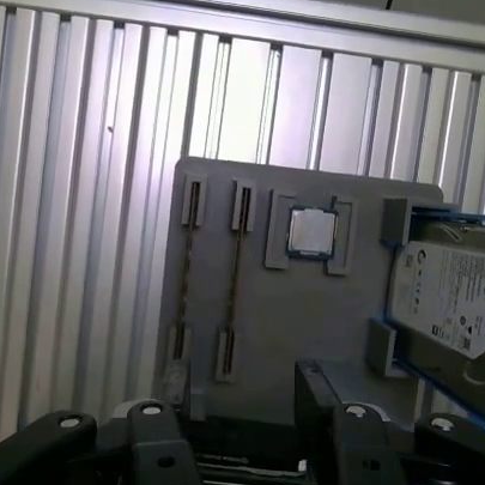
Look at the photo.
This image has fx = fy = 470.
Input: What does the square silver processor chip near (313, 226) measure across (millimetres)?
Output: 34 mm
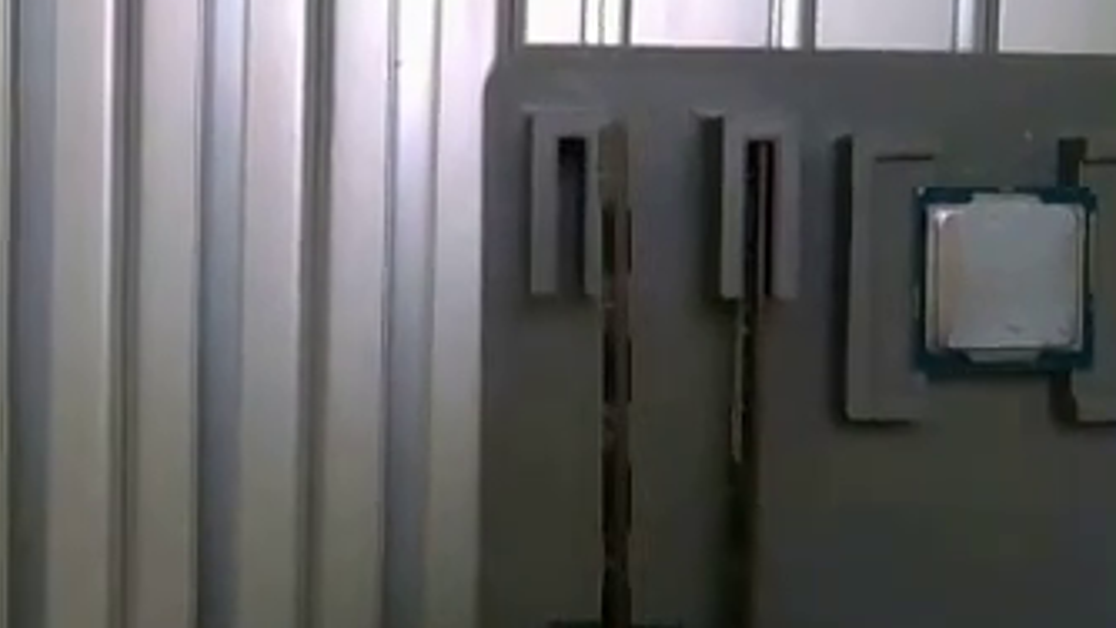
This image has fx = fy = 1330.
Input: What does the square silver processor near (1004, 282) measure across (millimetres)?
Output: 33 mm
